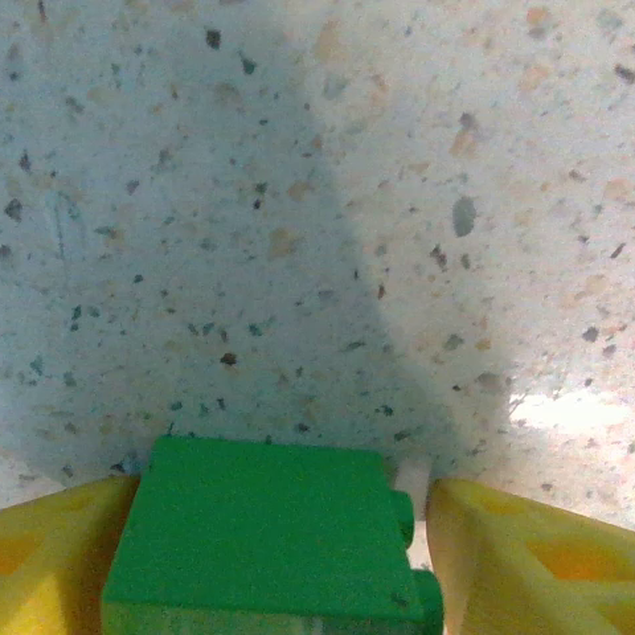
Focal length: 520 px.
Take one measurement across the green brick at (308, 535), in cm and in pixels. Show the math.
Actual span ≈ 4.3 cm
Edge pixels: (122, 535), (412, 535)
Span in pixels = 412 - 122 = 290 px
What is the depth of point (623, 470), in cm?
9.1
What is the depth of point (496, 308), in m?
0.079
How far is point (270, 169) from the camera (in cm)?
7.1
